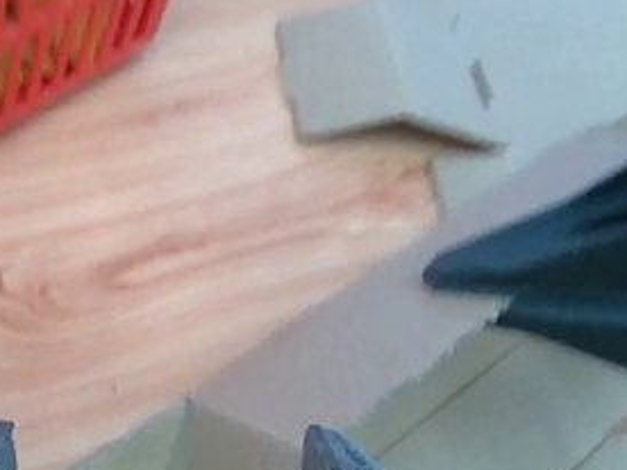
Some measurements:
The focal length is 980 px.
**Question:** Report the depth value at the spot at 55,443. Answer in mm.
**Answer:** 333 millimetres.

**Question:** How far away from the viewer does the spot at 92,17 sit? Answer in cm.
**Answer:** 40.3 centimetres.

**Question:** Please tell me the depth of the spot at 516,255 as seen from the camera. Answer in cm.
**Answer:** 26.6 centimetres.

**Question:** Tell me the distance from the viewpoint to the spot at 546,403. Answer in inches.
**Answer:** 16.0 inches.

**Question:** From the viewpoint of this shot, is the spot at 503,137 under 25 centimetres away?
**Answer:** No.

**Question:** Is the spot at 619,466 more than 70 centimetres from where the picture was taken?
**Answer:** No.

